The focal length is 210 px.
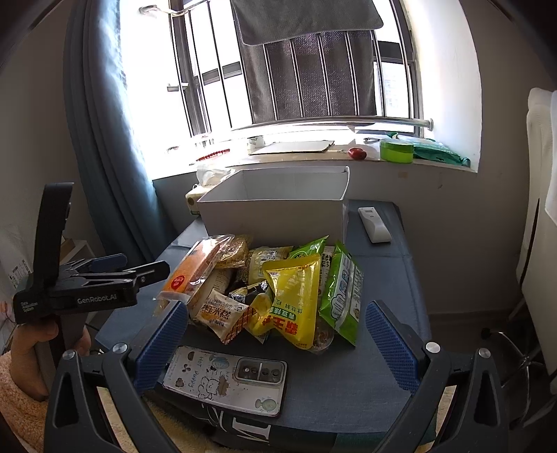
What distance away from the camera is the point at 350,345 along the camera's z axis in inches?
9.58

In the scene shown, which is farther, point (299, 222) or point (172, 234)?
point (172, 234)

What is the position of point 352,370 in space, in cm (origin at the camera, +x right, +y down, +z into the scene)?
(9.5, 15.9, 21.4)

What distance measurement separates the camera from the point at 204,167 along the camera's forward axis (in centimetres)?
62.2

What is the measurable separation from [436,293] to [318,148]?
29.16 inches

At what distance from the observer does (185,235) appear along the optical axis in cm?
55.4

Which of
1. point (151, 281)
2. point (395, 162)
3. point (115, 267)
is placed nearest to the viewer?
point (151, 281)

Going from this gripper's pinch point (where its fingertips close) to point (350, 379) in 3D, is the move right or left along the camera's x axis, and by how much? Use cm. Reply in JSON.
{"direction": "right", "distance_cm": 8.9}

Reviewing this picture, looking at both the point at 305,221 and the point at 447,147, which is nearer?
the point at 305,221

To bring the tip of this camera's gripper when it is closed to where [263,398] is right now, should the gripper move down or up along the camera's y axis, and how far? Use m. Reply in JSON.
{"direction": "down", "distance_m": 0.143}

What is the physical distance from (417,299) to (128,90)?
104.1 centimetres

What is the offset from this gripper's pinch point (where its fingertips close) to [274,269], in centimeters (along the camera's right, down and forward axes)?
(-0.2, 0.4, 17.2)

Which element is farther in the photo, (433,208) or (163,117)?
(163,117)

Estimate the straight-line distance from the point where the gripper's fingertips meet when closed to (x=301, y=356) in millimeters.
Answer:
164

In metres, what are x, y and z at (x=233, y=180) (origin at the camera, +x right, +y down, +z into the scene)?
(-0.106, -0.156, 0.532)

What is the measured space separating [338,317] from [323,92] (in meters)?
0.937

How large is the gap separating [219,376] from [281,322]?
109 millimetres

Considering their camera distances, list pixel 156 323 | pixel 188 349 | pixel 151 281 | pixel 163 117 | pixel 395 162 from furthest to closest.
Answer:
pixel 163 117 → pixel 395 162 → pixel 188 349 → pixel 151 281 → pixel 156 323

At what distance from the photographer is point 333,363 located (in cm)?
22.8

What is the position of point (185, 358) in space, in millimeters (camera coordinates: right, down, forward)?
(-123, 163, 246)

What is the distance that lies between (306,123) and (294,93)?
0.525 ft

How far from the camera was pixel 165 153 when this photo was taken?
858 millimetres

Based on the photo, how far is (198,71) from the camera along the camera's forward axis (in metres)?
0.832

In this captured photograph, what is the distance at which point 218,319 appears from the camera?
9.86 inches

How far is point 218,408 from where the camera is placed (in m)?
0.193

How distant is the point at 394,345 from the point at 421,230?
2.125 ft

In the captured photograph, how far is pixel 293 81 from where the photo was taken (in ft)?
2.551
